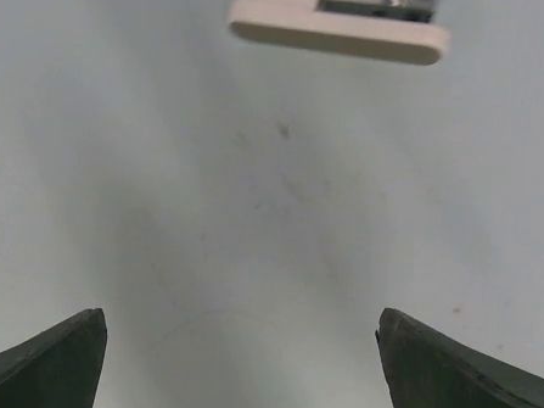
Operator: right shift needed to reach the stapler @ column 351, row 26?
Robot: Yes.
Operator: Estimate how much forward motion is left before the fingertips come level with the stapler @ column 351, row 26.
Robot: 6.0 in.
